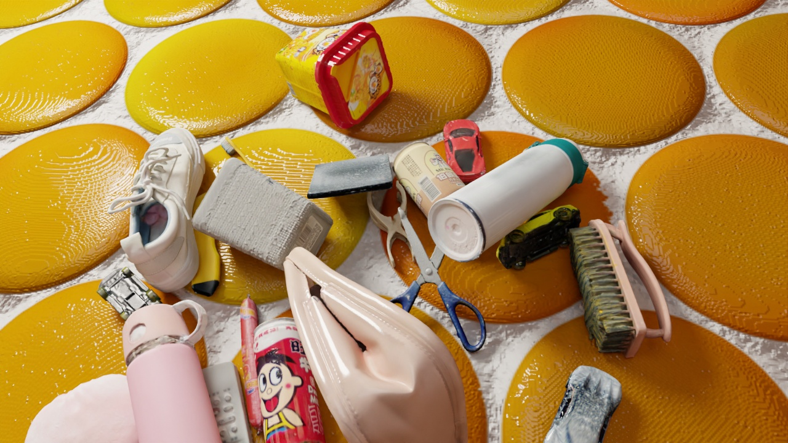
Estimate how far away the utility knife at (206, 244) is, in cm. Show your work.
Opposite edges: (205, 193), (199, 294)
Physical size parallel to the image plane ≈ 12.1 cm
Size in pixels = √((205 - 199)² + (294 - 193)²) = 101 px
Focal length ≈ 560 px
Distance = focal length × physical size / size in pixels = 560 × 12.1 / 101 = 67.1 cm
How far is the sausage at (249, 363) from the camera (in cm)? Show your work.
Opposite edges: (248, 295), (253, 428)
Physical size parallel to the image plane ≈ 13.6 cm
Size in pixels = √((253 - 248)² + (428 - 295)²) = 133 px
Distance = focal length × physical size / size in pixels = 560 × 13.6 / 133 = 57.3 cm
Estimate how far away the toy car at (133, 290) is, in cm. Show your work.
Opposite edges: (97, 291), (161, 302)
Physical size parallel to the image plane ≈ 7.2 cm
Size in pixels = √((161 - 97)² + (302 - 291)²) = 65 px
Distance = focal length × physical size / size in pixels = 560 × 7.2 / 65 = 62.0 cm
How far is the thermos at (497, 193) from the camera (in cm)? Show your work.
Opposite edges: (434, 243), (581, 155)
Physical size parallel to the image plane ≈ 18.4 cm
Size in pixels = √((581 - 434)² + (243 - 155)²) = 171 px
Distance = focal length × physical size / size in pixels = 560 × 18.4 / 171 = 60.3 cm
